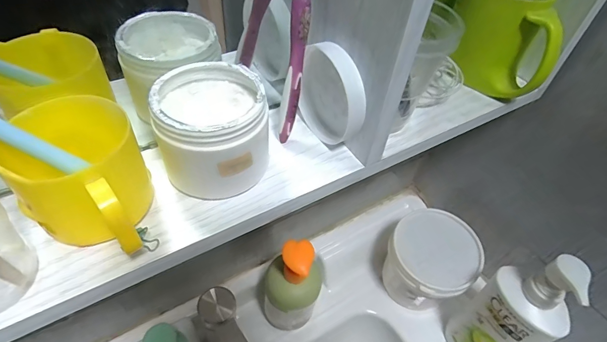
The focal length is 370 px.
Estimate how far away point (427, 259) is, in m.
0.511
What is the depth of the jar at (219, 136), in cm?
27.0
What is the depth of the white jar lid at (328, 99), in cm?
29.9
